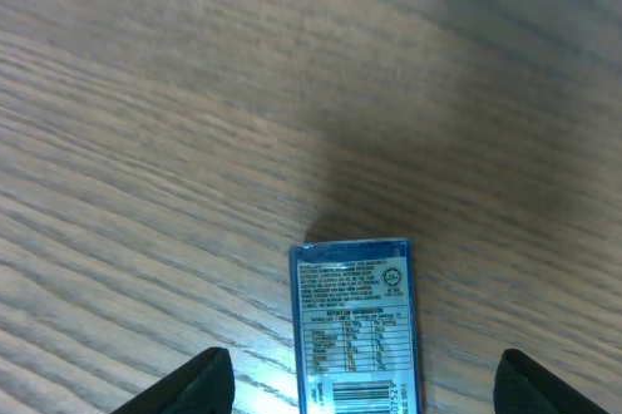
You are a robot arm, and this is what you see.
Query: How far left or right should I steer the arm to line up with the blue rectangular packet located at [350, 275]?
Result: From here, 0.2cm left.
Query: What is the projected distance from the fingertips to the blue rectangular packet along the approach direction?
Result: 3.6cm or so.
Query: by how far is the blue rectangular packet above or below the gripper axis in the wrist cam image
Result: About 0.3cm up.
